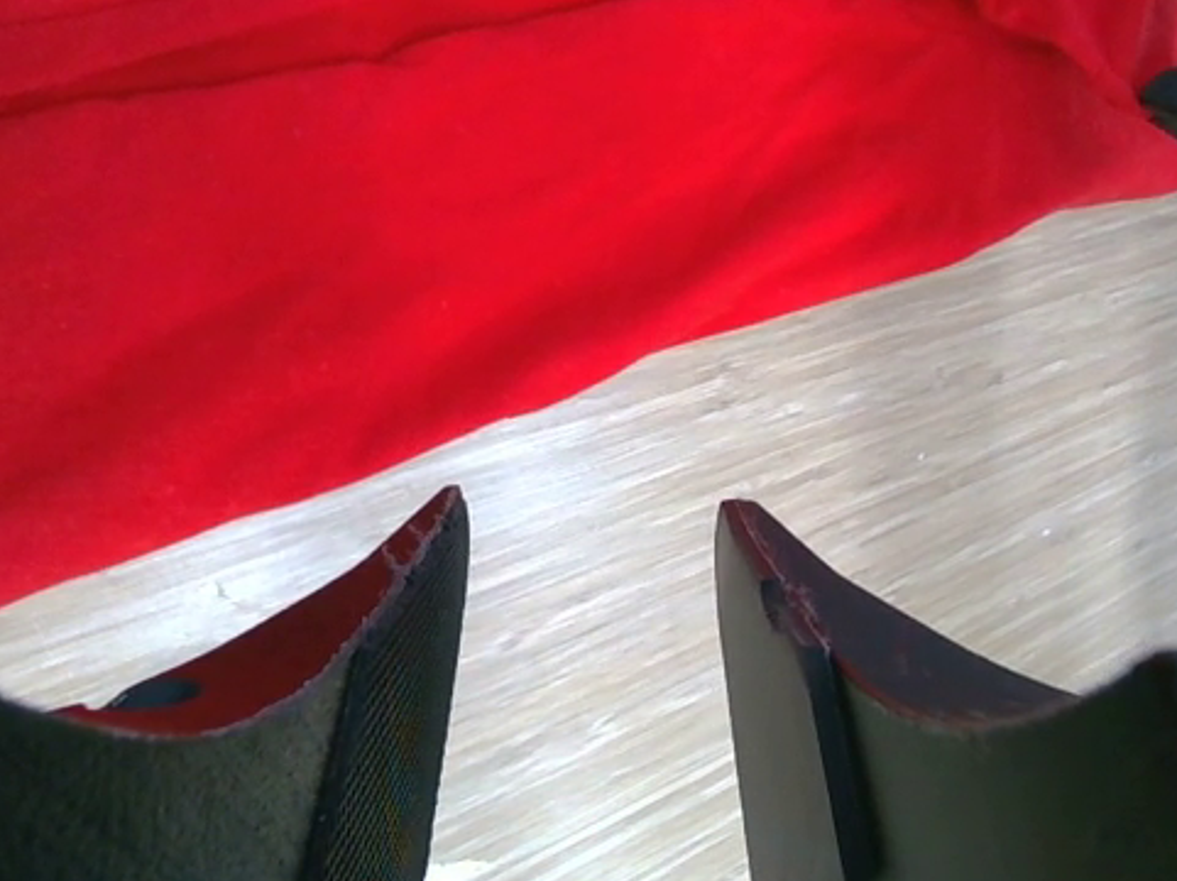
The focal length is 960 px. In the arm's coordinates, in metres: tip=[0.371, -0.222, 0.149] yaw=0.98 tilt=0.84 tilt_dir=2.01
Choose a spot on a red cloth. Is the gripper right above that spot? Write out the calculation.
Red cloth: pixel (299, 138)
Spot straight below the gripper: (363, 381)
Gap right in the picture ≈ -0.014 m
Gap up in the picture ≈ 0.062 m
Picture right, in the arm's axes = (cos(yaw), sin(yaw)) = (cos(0.98), sin(0.98)) = (0.557, 0.830)
Picture up, in the arm's axes = (-sin(yaw), cos(yaw)) = (-0.830, 0.557)
Move = gap right * picture right + gap up * picture up = -0.014 * (0.557, 0.830) + 0.062 * (-0.830, 0.557) = (-0.059, 0.023) m
Target = tip + move = (0.371, -0.222) + (-0.059, 0.023) = (0.312, -0.199) m
Distance to move = sqrt((-0.059)^2 + 0.023^2) = 0.063 m
Lined up (within 0.02 m)? 0.063 >= 0.02, so no
